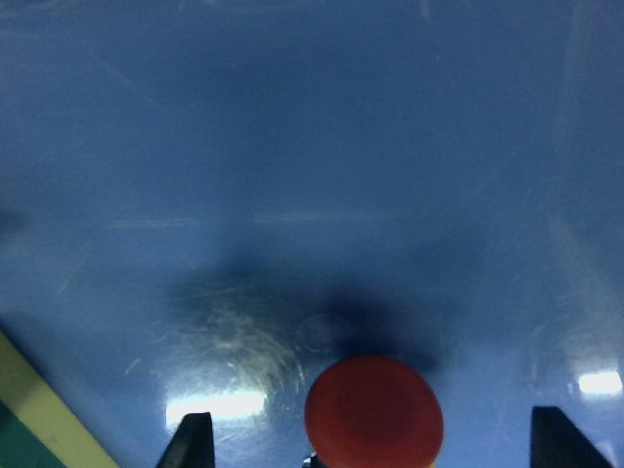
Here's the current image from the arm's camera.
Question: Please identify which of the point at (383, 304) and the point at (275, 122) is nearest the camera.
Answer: the point at (275, 122)

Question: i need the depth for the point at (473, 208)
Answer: around 5.1 in

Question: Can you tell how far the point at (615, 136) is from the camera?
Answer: around 4.6 in

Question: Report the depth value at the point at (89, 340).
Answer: around 6.3 in

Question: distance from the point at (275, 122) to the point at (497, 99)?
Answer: around 1.9 in

